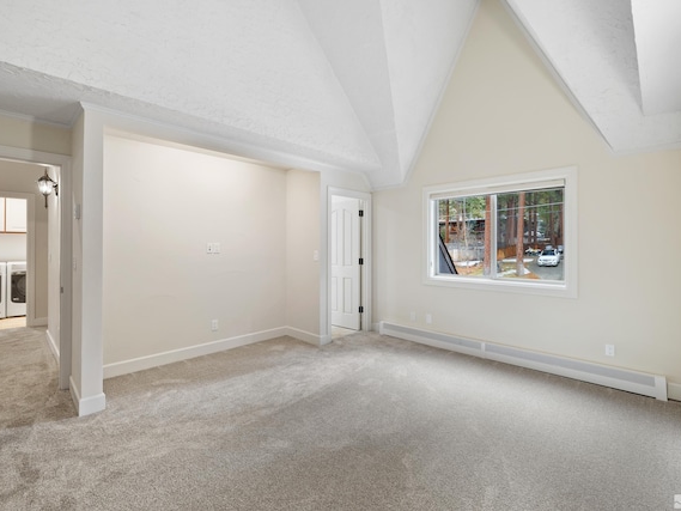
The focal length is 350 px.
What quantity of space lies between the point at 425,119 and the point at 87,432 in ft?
14.7

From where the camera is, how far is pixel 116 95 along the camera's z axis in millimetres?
2534

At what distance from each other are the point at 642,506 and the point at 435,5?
420 centimetres

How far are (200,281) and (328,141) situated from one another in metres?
2.25

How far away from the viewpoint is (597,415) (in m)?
2.57

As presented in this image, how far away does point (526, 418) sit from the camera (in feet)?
8.42

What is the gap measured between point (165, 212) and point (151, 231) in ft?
0.87

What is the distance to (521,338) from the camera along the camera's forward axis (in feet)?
12.1

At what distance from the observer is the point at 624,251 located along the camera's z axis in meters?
3.05

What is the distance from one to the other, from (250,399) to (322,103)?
10.1 ft

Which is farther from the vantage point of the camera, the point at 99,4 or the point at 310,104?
the point at 310,104

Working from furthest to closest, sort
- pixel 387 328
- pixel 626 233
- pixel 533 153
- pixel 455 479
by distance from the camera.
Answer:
pixel 387 328, pixel 533 153, pixel 626 233, pixel 455 479

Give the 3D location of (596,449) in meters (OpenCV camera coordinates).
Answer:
(1.63, 1.23, 2.16)

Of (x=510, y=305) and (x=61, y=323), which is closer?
(x=61, y=323)

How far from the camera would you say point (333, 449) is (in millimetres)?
2212

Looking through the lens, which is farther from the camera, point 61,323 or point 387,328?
point 387,328

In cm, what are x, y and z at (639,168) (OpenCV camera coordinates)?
(263, -77, 296)

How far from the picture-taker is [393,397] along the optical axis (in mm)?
2958

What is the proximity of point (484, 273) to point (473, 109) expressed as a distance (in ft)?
6.42

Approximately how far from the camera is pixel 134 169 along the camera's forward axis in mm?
3683

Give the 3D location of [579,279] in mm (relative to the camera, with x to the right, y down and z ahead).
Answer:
(2334, 232, 3305)

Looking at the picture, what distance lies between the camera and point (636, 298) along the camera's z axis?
9.85 feet

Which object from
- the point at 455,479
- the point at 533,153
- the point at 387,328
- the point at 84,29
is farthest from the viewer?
the point at 387,328
